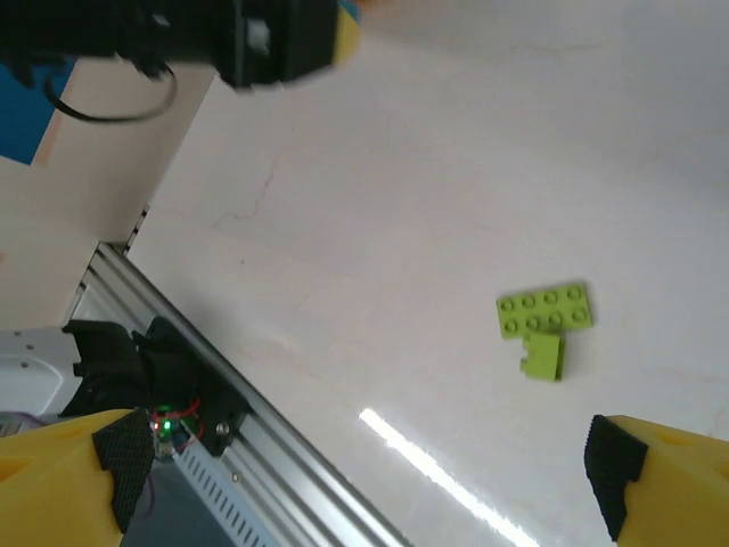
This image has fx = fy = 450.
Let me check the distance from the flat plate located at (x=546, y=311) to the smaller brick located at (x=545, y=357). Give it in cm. ~3.9 centimeters
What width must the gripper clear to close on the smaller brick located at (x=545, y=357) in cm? roughly 2.3 centimeters
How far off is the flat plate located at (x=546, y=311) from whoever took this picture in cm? Somewhere near 32.8 centimeters.
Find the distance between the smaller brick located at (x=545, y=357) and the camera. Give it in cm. That's 30.3 centimeters.
